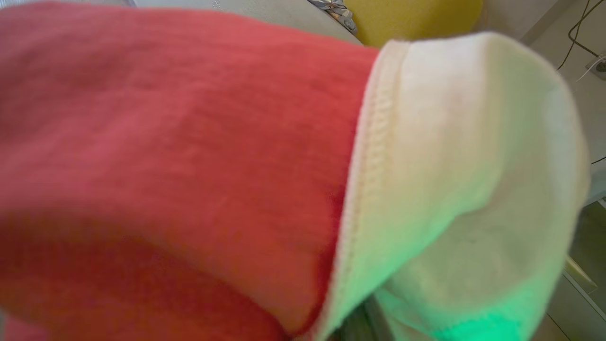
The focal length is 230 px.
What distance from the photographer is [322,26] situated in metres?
0.630

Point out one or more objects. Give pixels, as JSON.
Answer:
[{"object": "white hem", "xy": [455, 156]}]

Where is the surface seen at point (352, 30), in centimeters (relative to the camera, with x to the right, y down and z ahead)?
(15.9, -44.8, 74.1)

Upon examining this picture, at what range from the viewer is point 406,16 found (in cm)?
74.3

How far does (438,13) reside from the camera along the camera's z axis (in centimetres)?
69.6

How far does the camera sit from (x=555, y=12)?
0.664 meters

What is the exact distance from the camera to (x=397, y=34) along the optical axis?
2.506ft

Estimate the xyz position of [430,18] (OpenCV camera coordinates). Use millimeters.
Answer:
(396, -469, 710)

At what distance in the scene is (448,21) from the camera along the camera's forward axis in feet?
2.268

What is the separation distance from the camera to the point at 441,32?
71.0 cm

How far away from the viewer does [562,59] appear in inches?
29.25
